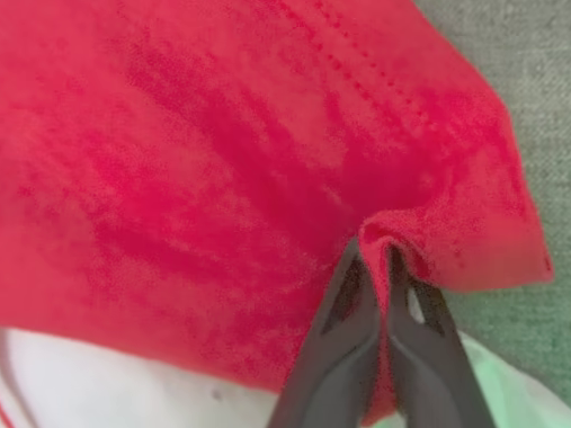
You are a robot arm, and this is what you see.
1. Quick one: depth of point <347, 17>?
Approximately 0.10 m.
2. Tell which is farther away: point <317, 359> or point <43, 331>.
The more distant is point <43, 331>.
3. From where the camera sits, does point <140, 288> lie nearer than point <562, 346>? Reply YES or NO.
NO
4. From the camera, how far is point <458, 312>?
About 0.10 m from the camera.
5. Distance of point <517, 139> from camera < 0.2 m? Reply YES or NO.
YES
